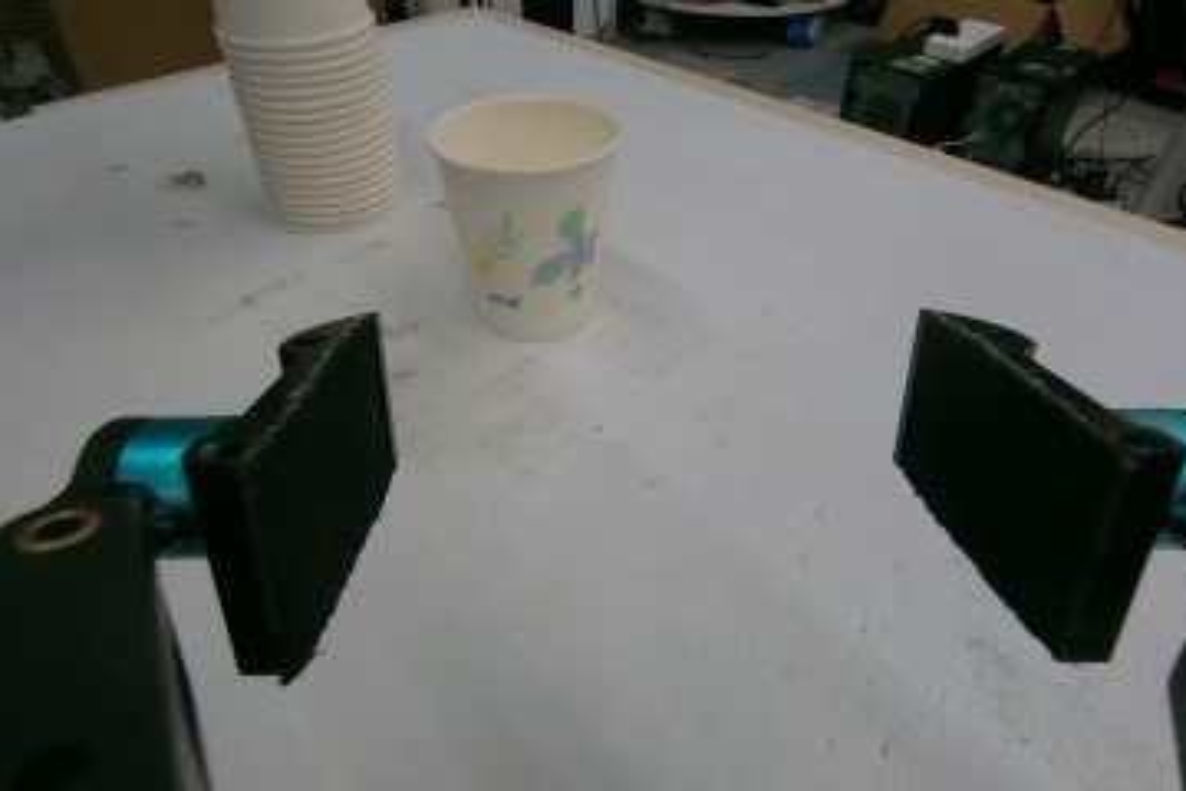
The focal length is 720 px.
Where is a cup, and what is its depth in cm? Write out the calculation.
Position in the image: (525, 146)
Endpoints: (523, 97), (523, 337)
Size in pixels = 337 − 97 = 240 px
Actual size ≈ 9.9 cm
Depth = focal length × actual size ÷ size in pixels = 720 × 9.9 ÷ 240 = 29.7 cm
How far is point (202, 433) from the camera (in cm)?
8.3
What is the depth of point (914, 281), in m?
0.340
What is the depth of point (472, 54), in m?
0.593
